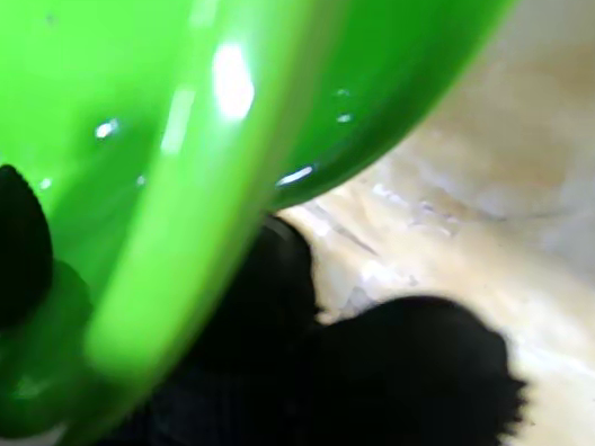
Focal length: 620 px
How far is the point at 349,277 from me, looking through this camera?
about 21.6 centimetres
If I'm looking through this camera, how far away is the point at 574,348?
about 17.2 centimetres
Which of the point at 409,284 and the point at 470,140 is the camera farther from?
the point at 409,284
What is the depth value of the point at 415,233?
about 18.6 centimetres
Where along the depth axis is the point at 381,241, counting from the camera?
about 19.7 centimetres
